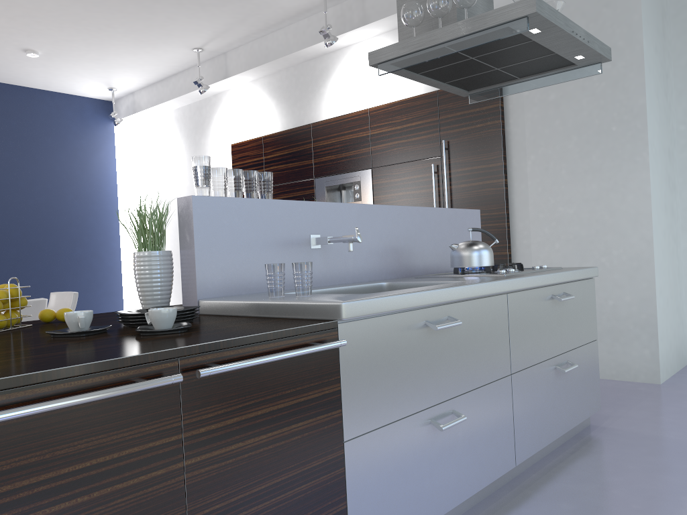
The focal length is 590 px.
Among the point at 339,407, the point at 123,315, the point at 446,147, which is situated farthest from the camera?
the point at 446,147

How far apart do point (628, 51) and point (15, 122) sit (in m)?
7.21

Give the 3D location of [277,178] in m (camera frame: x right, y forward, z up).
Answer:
(-0.76, 6.82, 0.91)

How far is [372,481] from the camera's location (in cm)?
185

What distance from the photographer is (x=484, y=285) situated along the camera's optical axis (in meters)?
2.38

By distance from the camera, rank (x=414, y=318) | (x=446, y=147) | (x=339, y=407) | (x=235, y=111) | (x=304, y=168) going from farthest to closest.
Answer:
1. (x=235, y=111)
2. (x=304, y=168)
3. (x=446, y=147)
4. (x=414, y=318)
5. (x=339, y=407)

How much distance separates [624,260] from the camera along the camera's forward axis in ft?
14.5

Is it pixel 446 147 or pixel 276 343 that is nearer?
pixel 276 343

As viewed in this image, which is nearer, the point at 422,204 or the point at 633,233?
the point at 633,233

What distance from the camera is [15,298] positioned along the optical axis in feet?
6.60

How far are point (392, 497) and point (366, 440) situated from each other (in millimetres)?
245

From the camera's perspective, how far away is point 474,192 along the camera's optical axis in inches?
203

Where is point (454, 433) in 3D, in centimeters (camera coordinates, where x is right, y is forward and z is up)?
(41, 222, -66)

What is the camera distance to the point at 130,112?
8.45 meters

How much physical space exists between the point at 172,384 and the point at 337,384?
0.56 m

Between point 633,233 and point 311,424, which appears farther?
point 633,233

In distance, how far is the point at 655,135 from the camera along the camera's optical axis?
14.6 feet

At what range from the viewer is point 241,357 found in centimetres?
149

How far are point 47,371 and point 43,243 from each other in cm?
765

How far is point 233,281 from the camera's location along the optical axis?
92.8 inches

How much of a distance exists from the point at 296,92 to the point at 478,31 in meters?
4.19

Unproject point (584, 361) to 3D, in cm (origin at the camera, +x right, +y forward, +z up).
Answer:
(131, 323, -56)

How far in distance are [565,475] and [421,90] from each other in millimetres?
3846
